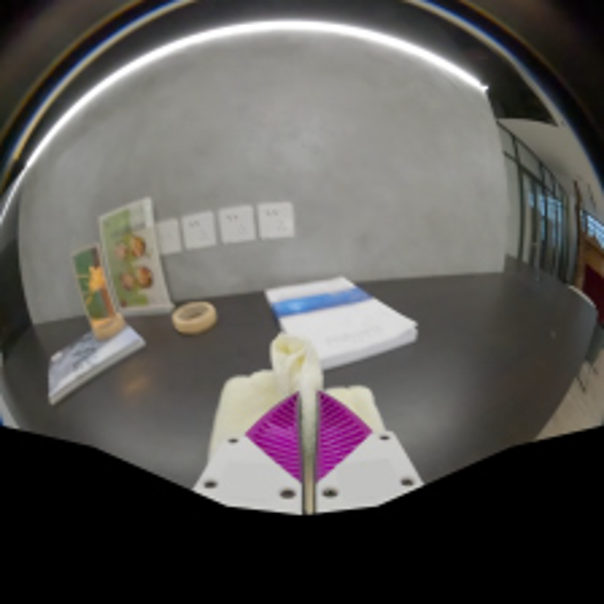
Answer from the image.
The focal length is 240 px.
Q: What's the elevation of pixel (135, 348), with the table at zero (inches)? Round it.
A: 0
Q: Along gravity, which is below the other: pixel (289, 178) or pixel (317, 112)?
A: pixel (289, 178)
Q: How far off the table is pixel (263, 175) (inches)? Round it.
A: 12
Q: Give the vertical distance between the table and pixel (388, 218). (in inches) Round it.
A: 7
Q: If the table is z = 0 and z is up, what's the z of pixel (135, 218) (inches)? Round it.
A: 10
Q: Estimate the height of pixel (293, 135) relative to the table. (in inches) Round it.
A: 17
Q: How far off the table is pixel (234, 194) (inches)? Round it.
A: 11
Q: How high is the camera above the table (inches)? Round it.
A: 9
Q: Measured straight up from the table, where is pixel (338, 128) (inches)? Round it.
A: 17
